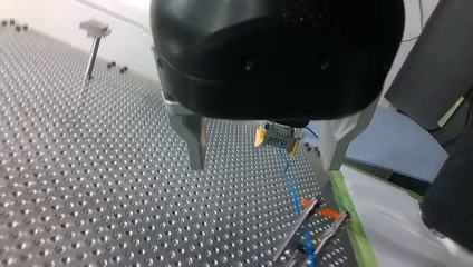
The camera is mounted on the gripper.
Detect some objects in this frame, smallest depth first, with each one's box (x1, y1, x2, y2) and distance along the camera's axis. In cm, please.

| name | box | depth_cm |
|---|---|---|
| metal rod | [273, 200, 320, 261] | 24.0 |
| metal rod | [315, 212, 349, 256] | 24.8 |
| green tape | [329, 171, 378, 267] | 54.2 |
| metal post | [79, 20, 110, 86] | 60.8 |
| metal rod | [84, 37, 102, 85] | 65.5 |
| green tape | [437, 97, 464, 128] | 125.8 |

